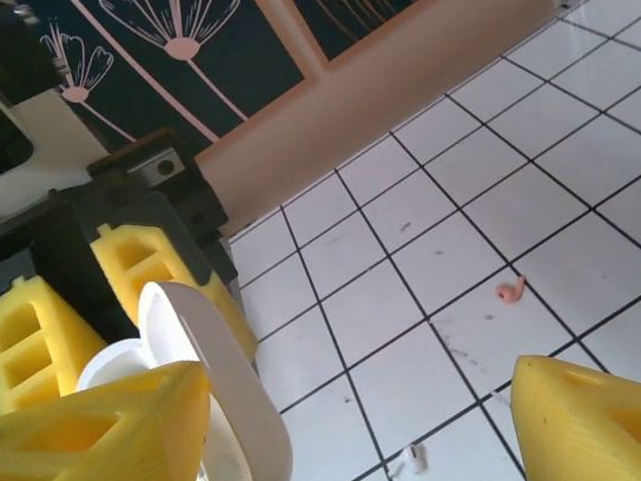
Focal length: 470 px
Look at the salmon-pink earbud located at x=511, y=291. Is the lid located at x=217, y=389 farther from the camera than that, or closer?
closer
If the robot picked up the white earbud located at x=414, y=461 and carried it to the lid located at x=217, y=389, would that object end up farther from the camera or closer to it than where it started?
closer
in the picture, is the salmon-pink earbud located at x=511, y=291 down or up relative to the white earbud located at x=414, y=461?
up
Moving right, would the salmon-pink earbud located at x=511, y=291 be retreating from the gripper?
yep
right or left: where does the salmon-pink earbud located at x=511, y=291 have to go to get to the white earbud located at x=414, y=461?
left
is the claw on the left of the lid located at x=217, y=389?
nope
